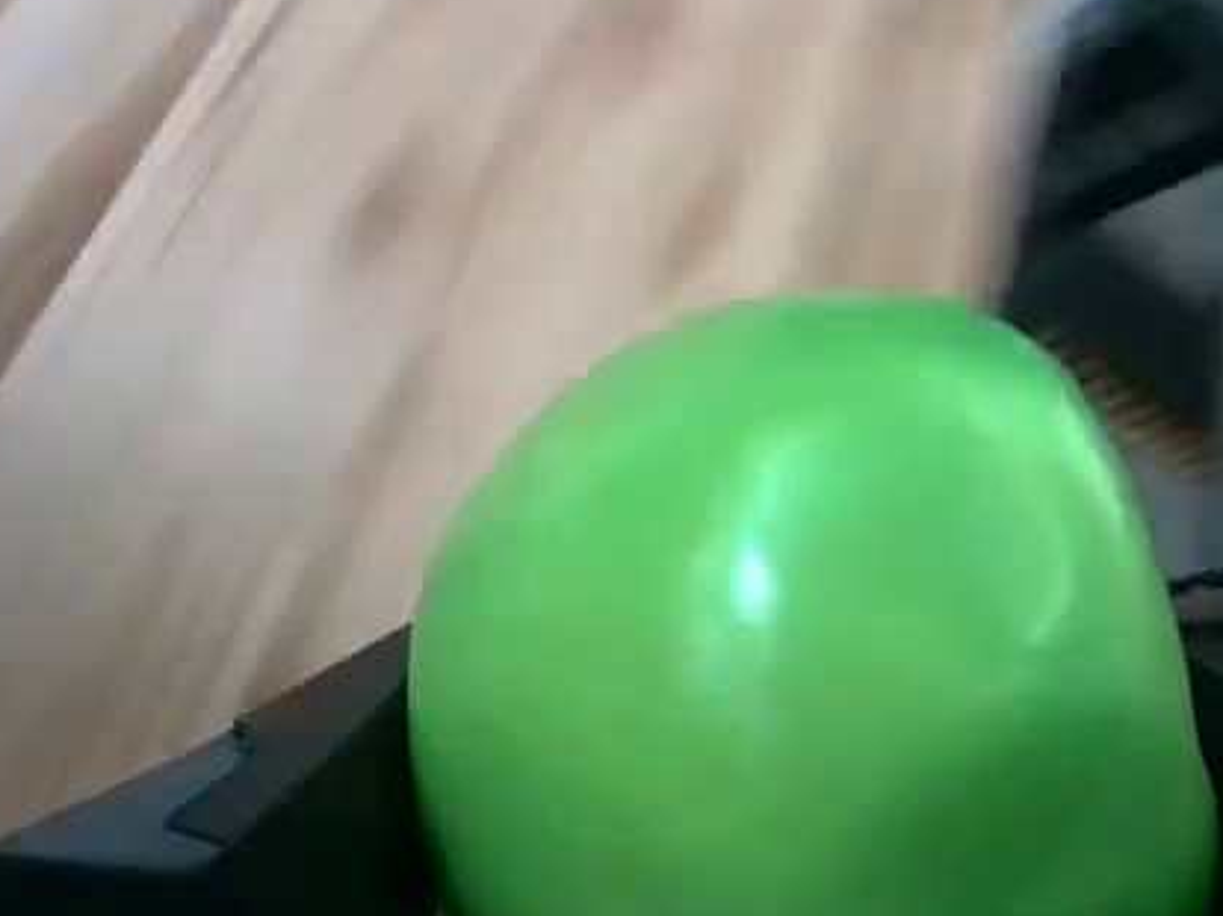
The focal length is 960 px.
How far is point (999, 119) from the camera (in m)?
0.484
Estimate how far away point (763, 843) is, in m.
0.074
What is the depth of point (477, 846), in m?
0.082
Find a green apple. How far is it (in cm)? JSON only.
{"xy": [804, 648], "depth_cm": 7.5}
